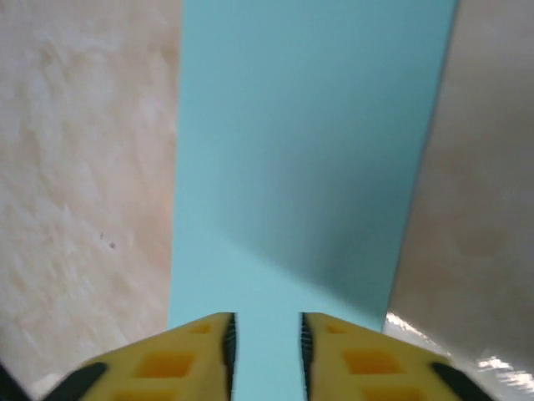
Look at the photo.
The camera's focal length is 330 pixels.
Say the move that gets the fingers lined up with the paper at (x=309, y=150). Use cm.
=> Roughly 1.3 centimetres right and 4.1 centimetres up.
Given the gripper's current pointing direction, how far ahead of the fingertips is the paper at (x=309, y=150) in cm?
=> Looks like 3.7 centimetres.
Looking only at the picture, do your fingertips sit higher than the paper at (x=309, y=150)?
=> No.
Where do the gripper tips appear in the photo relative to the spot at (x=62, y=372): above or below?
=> In the photo, the gripper tips are above the spot at (x=62, y=372).
